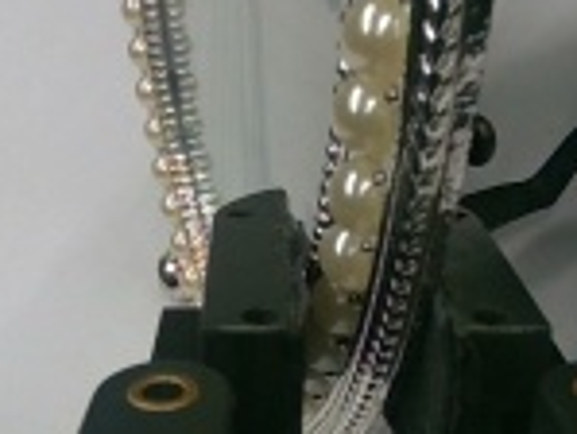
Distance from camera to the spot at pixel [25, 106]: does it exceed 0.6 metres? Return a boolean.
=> False
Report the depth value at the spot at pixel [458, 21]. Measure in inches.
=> 3.0 inches
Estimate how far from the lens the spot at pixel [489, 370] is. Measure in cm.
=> 8.0 centimetres
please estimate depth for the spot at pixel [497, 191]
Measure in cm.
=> 17.1 centimetres
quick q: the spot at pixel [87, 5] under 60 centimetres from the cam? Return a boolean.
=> True
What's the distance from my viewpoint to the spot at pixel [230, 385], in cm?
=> 8.2 centimetres
